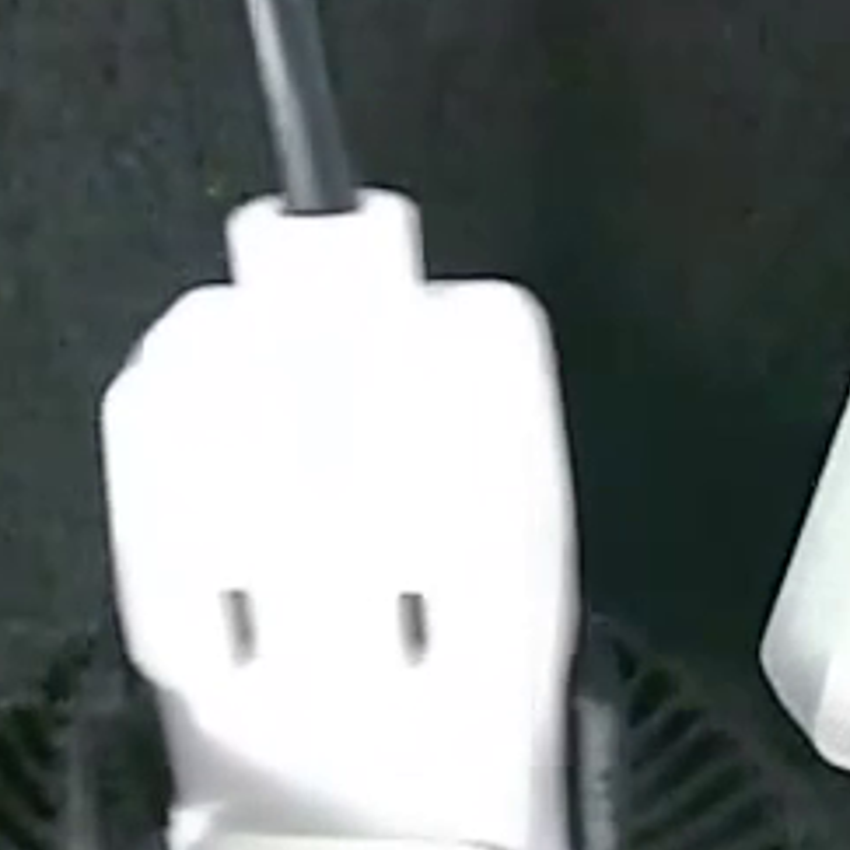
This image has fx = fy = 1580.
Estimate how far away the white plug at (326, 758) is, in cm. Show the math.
Real size ~ 2.9 cm
Endpoints: (171, 775), (564, 732)
Apparent size = sqrt((564 - 171)**2 + (775 - 732)**2) = 395 px
Depth = focal length * real size / apparent size = 1580 * 2.9 / 395 = 11.6 cm
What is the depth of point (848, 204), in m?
0.134
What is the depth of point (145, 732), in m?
0.115
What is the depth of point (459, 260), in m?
0.135
